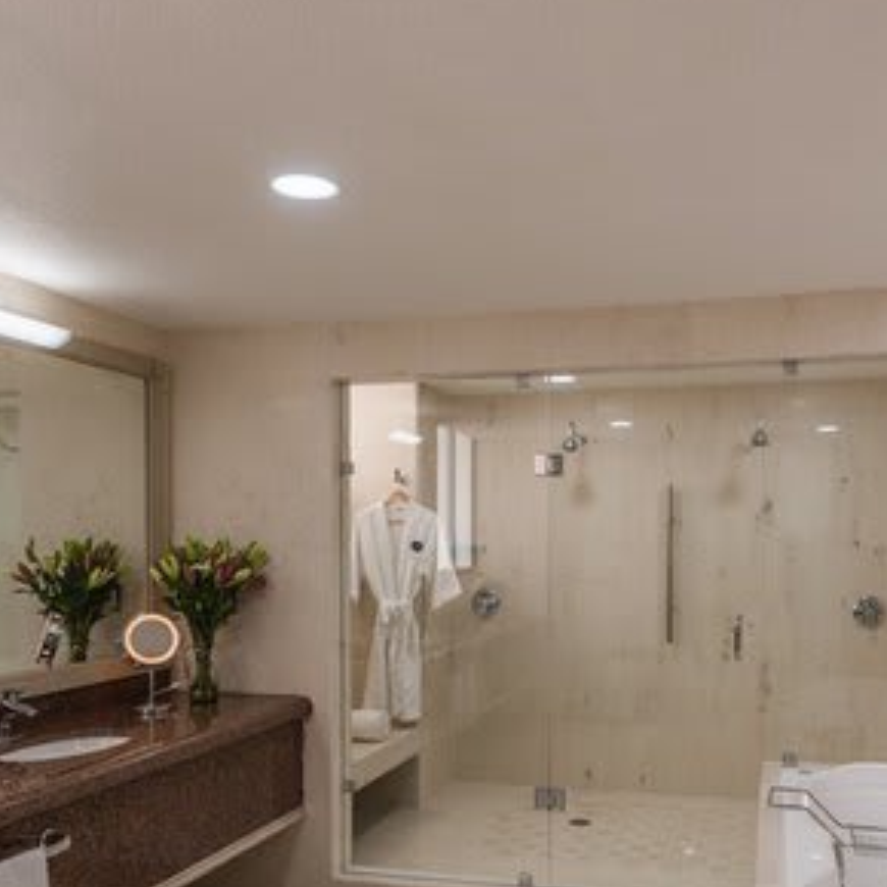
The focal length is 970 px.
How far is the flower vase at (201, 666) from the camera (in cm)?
361.8
